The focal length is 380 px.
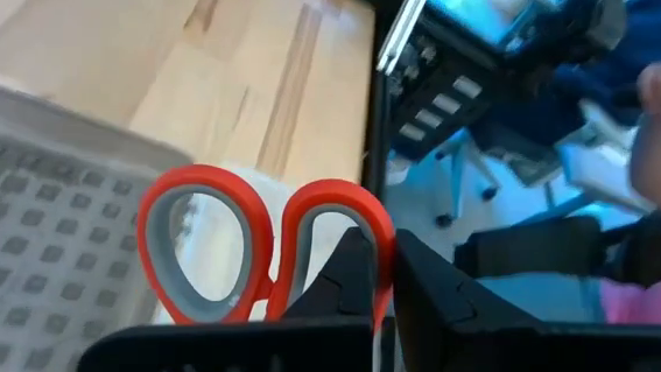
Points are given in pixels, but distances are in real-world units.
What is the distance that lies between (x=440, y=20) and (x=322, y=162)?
16.47 inches

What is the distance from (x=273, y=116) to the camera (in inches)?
13.83

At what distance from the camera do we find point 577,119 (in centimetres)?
154.6

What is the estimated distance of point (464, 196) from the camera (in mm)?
2189

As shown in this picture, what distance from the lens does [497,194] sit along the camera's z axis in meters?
2.353

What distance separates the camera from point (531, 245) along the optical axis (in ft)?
3.329

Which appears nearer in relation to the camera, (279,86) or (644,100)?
(279,86)

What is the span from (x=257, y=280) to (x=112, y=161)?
20.2cm

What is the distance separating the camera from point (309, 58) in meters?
0.415

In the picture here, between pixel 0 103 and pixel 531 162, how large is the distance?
206.5 centimetres

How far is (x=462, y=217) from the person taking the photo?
2089 mm

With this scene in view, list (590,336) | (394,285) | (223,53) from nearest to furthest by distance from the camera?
(590,336)
(394,285)
(223,53)

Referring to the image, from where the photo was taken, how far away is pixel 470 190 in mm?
2244

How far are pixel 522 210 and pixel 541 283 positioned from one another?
1.618 metres

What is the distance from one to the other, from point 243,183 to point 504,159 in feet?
6.790

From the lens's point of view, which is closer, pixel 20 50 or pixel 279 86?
pixel 20 50

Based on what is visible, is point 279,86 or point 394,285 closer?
point 394,285

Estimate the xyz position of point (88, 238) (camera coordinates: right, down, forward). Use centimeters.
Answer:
(-14.7, 3.2, 23.4)

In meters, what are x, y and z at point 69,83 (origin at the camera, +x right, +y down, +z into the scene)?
(-0.185, -0.073, 0.272)

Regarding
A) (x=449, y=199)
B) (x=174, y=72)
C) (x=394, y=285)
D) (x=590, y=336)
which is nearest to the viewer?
(x=590, y=336)

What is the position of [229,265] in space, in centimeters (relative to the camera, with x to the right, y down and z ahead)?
(-7.1, 5.6, 26.7)

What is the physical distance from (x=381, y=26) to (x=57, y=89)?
0.394 meters

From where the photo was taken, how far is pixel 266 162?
12.72 inches
